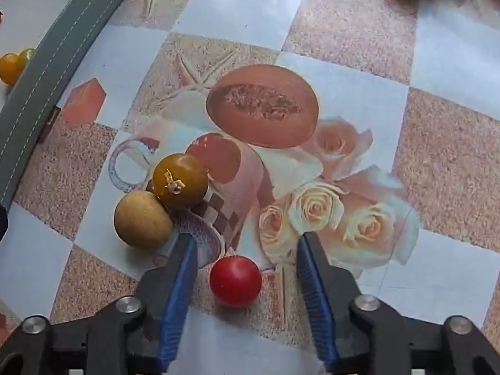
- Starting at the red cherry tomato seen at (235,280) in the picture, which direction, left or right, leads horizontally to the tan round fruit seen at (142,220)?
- left
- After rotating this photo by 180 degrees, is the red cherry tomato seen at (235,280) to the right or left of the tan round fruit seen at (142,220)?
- left
